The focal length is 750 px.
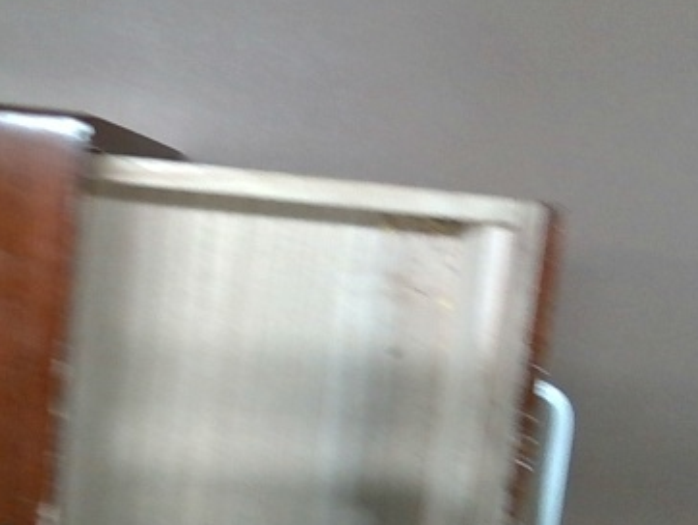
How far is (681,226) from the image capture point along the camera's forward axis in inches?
19.12

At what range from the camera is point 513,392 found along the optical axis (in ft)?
1.026

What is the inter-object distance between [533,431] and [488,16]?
0.267 meters

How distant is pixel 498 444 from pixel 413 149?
209mm

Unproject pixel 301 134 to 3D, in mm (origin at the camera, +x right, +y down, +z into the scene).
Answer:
(-30, -79, 463)

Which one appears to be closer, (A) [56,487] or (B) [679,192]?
(A) [56,487]

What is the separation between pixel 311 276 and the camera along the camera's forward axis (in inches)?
14.05

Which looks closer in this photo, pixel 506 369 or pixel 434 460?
pixel 506 369

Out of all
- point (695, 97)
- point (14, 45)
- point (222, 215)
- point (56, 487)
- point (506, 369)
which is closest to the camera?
point (56, 487)

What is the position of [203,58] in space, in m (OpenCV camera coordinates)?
(-0.090, -0.126, 0.455)

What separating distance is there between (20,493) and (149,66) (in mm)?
281

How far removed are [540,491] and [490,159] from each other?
206 millimetres

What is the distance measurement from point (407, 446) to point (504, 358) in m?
0.084

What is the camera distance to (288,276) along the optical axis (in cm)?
35.4

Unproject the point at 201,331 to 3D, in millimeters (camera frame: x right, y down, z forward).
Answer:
(-70, 32, 348)

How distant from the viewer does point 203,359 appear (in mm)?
351

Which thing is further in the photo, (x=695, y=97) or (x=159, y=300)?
(x=695, y=97)

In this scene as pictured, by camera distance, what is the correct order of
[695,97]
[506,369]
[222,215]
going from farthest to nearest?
[695,97], [222,215], [506,369]

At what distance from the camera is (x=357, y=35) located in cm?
46.1

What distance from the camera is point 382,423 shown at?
1.221ft

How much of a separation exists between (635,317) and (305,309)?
0.239 m

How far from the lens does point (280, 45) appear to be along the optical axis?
0.458 metres

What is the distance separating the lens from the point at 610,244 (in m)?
0.483
